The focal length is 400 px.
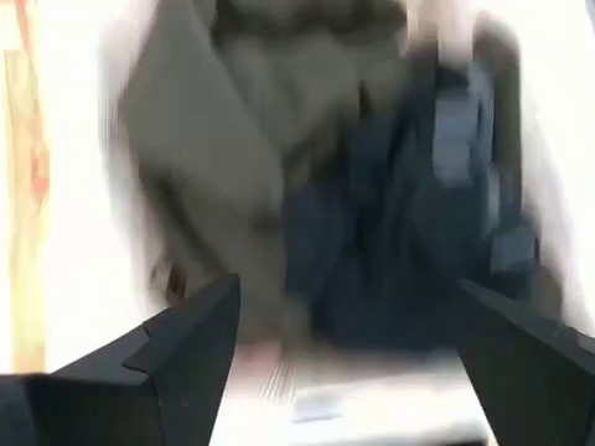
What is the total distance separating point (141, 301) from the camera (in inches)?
16.13

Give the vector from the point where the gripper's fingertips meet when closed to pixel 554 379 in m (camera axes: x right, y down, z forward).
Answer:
(0.030, 0.007, -0.043)

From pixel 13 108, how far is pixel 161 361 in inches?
20.57

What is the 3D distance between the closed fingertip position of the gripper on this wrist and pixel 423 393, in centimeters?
33.2

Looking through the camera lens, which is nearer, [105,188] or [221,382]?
[221,382]

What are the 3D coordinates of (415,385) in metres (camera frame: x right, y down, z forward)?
(0.116, 0.159, 0.386)

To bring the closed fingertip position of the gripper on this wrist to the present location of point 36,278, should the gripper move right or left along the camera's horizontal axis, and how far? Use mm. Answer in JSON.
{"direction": "left", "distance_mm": 283}

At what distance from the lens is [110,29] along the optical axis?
1.574ft

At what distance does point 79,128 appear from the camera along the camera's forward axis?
453mm

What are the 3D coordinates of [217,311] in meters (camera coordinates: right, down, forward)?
(-0.017, 0.019, 0.085)

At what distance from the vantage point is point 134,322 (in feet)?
1.329

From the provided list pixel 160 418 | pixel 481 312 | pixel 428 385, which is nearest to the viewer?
pixel 160 418

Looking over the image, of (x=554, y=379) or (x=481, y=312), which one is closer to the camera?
(x=554, y=379)

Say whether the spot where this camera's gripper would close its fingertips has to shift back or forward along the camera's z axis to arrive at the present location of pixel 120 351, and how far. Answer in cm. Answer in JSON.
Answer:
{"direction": "back", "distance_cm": 4.4}

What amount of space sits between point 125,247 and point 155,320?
1.238 ft

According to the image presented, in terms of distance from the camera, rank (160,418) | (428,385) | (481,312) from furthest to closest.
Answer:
(428,385) → (481,312) → (160,418)

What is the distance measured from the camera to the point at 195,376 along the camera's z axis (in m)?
0.074

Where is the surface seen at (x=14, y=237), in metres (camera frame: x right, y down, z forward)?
(-0.299, 0.015, 0.427)

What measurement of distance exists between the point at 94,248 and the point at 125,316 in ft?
0.262

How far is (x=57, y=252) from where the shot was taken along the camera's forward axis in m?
0.423

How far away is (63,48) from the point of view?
47.5 cm

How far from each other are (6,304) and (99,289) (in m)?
0.095

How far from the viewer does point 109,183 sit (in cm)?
43.8

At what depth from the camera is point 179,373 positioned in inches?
2.64

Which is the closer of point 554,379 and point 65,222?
point 554,379

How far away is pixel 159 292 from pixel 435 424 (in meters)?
0.302
